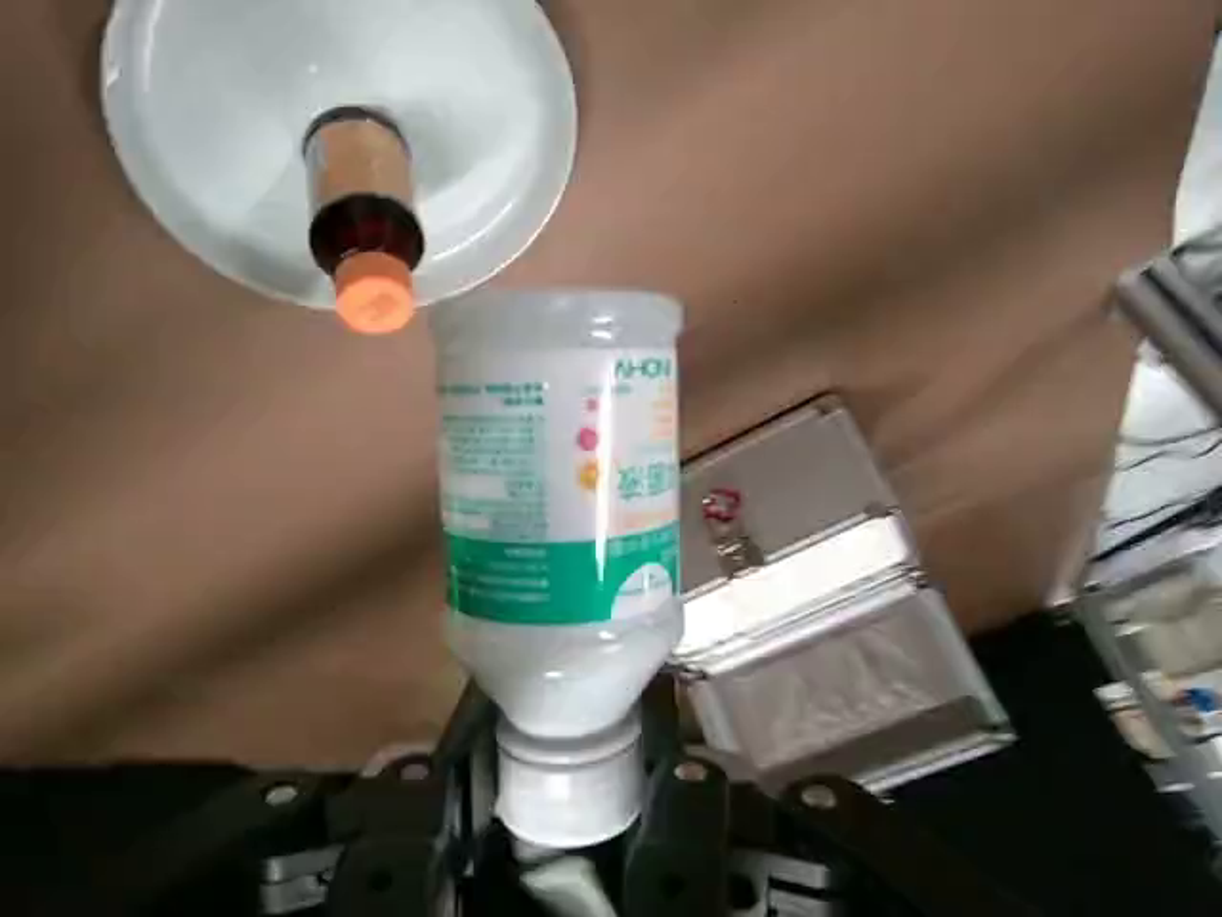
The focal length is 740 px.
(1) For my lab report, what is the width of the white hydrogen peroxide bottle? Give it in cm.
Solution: I'd say 4.0 centimeters.
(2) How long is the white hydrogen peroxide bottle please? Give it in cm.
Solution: 9.7 centimeters end to end.
